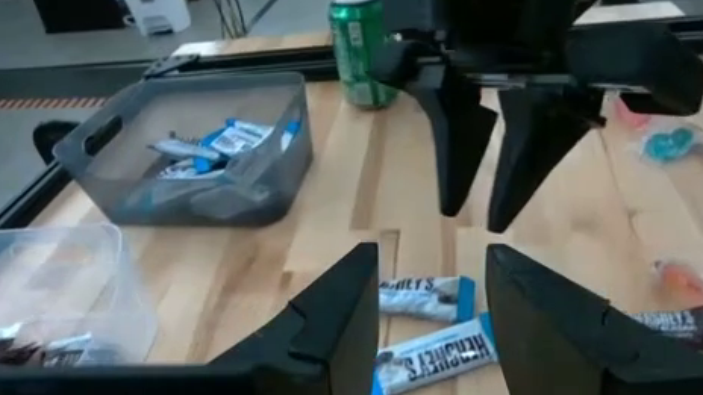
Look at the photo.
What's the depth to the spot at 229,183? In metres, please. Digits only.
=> 0.403
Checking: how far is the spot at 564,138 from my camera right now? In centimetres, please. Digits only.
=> 24.6
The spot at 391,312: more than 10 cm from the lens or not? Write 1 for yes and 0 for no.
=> 1
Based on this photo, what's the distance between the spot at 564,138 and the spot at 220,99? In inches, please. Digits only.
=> 15.3
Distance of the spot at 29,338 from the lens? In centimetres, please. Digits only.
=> 37.4
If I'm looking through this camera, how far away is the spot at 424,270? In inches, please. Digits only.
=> 14.1
